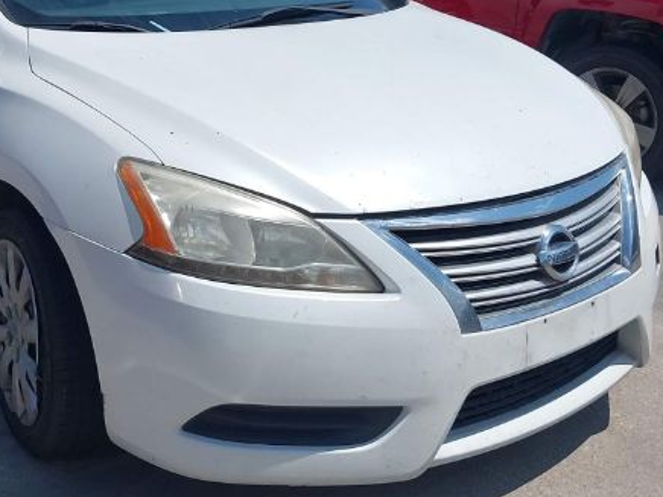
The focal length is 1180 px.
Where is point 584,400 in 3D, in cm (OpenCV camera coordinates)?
(67, 40, 326)

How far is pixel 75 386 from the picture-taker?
3.07 meters

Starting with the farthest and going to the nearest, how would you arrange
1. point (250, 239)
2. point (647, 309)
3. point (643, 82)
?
point (643, 82) → point (647, 309) → point (250, 239)

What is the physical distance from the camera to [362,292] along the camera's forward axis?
2.77 metres

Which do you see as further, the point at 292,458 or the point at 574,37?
the point at 574,37

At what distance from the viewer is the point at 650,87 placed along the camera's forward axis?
6.25 metres

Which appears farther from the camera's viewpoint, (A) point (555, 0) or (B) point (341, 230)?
(A) point (555, 0)

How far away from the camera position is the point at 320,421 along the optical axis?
2.87m

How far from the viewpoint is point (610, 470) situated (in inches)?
138

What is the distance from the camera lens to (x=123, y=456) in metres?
3.40

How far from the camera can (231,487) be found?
3.29m

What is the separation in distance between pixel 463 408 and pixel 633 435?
0.95 meters

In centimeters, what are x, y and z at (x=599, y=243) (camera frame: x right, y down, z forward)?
(71, -2, 324)

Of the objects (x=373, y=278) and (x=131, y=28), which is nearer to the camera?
(x=373, y=278)

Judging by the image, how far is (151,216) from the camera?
2771 mm

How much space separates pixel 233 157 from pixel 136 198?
0.26 m

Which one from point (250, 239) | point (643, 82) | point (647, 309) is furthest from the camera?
point (643, 82)

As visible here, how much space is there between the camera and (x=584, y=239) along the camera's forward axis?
317cm

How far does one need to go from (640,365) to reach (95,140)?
1.66 m

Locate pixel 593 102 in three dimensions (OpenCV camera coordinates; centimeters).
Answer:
(80, -45, 370)

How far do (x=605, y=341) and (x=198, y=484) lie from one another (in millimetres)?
1188

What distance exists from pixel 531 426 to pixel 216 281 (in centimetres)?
93

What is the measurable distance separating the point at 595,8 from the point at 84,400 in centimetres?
412
